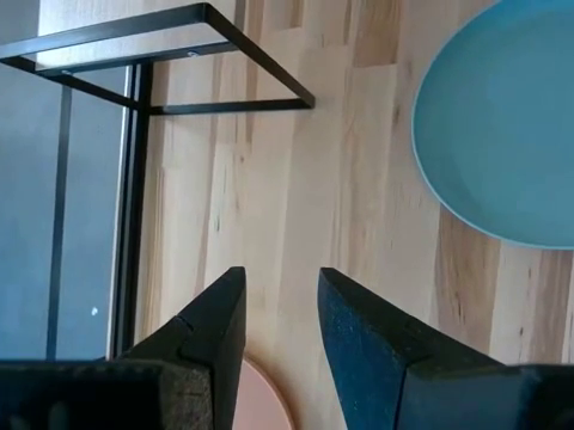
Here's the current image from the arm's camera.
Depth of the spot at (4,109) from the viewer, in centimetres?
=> 196.4 centimetres.
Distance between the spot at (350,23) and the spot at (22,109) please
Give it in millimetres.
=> 2151 millimetres.
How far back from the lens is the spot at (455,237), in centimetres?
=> 32.3 centimetres.
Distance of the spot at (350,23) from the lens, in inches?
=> 14.1 inches.
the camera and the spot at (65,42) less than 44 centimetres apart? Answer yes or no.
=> Yes.
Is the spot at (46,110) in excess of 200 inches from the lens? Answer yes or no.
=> No.
